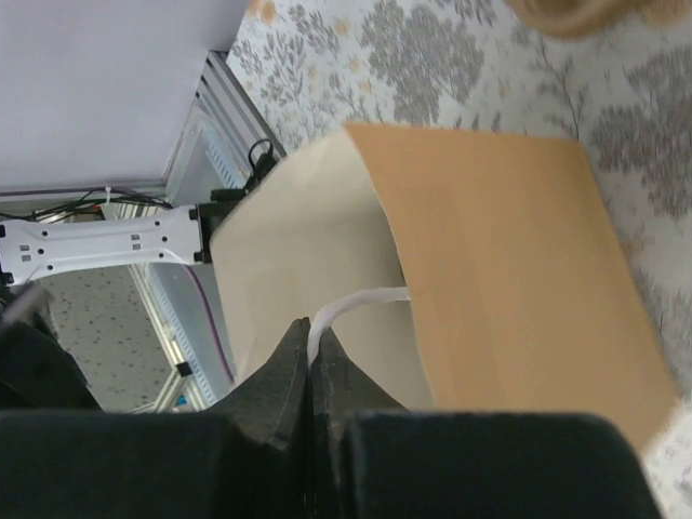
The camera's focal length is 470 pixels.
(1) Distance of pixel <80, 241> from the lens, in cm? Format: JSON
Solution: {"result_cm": 45.3}
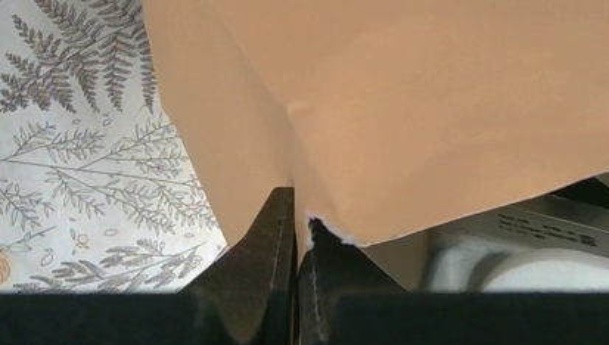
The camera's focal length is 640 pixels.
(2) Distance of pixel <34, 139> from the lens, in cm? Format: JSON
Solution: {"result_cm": 35.9}
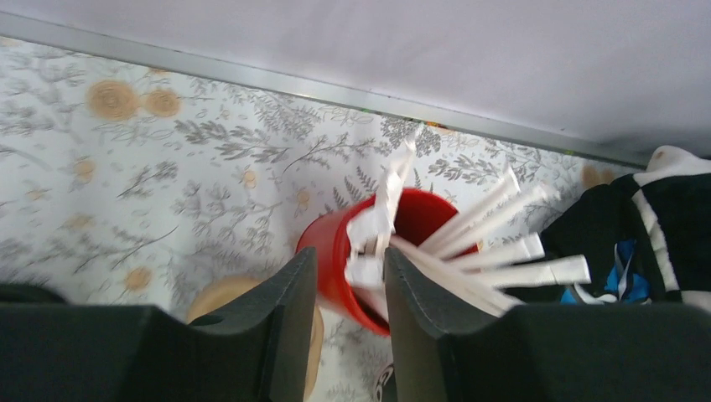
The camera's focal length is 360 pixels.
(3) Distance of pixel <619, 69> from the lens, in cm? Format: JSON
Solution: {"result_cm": 35.5}
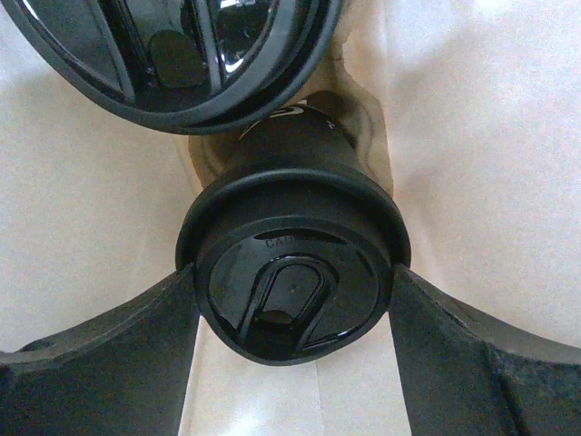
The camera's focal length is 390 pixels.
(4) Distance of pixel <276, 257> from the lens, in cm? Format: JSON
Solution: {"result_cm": 13.0}
